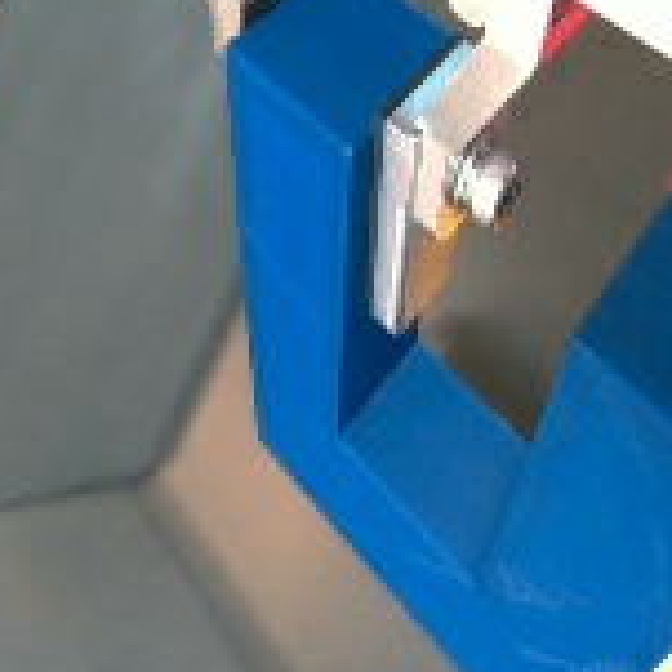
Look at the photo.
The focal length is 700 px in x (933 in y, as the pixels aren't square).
From where the picture was taken, pixel (603, 113) is about 404 mm away.
Taking depth into account, pixel (562, 238) and pixel (2, 620) are 433 mm apart.
Pixel (2, 620) is at a depth of 490 mm.
Of the pair pixel (562, 238) and pixel (113, 669), the one farther out is pixel (113, 669).
